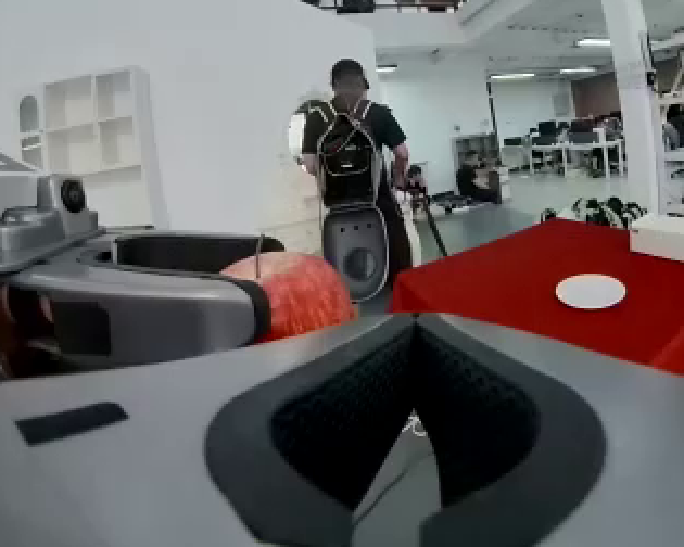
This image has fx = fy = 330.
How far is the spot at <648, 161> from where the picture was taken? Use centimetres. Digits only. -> 167.8
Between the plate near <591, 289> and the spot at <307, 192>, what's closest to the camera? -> plate near <591, 289>
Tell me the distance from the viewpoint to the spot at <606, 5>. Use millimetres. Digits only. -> 1362
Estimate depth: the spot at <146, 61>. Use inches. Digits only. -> 76.1
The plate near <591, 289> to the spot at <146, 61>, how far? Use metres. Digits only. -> 2.793
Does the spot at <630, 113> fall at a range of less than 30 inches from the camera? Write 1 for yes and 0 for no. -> 0
